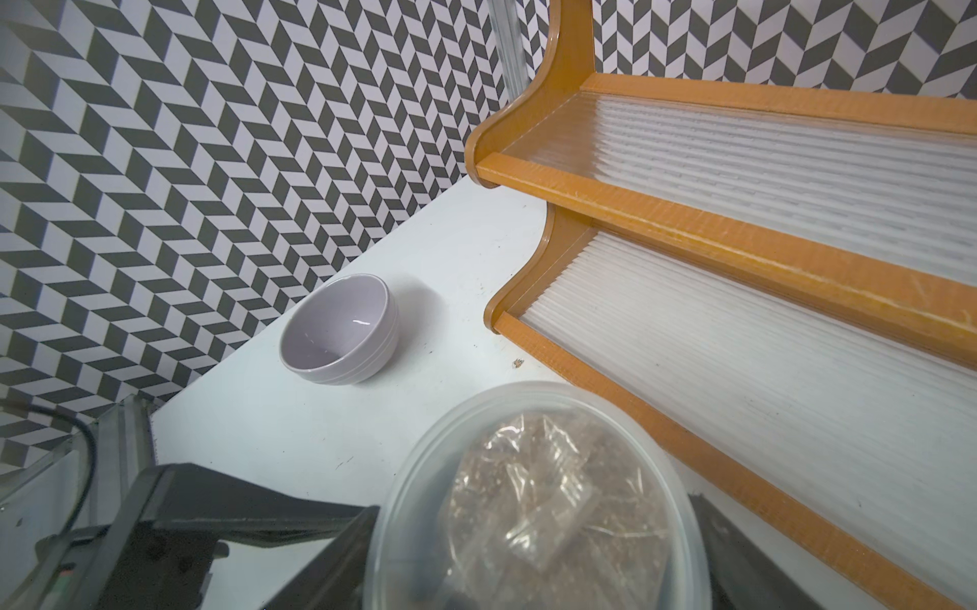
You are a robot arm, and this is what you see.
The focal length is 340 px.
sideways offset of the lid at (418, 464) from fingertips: left 3.0 cm
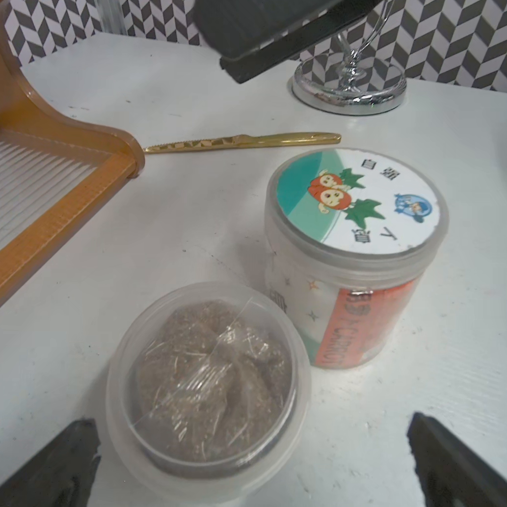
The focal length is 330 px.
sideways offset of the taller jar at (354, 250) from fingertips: right 5.2 cm
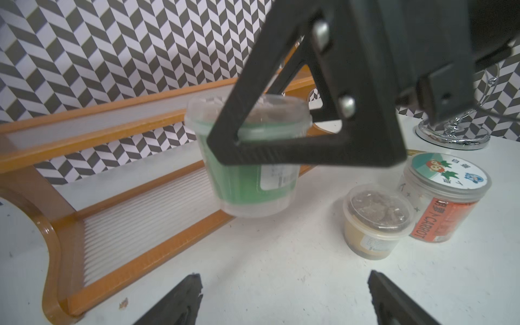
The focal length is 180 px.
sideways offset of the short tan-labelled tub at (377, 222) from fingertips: right 11.7 cm
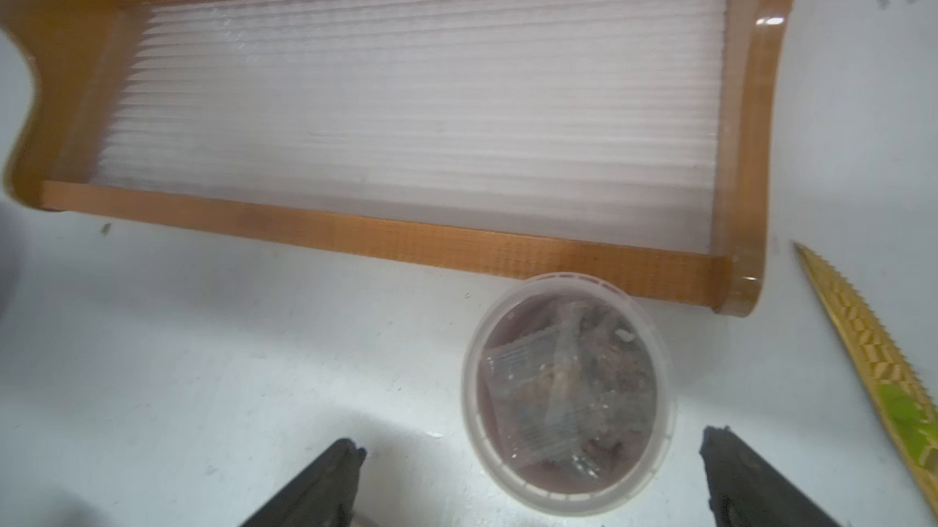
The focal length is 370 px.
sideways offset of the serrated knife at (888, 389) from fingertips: right 15.1 cm
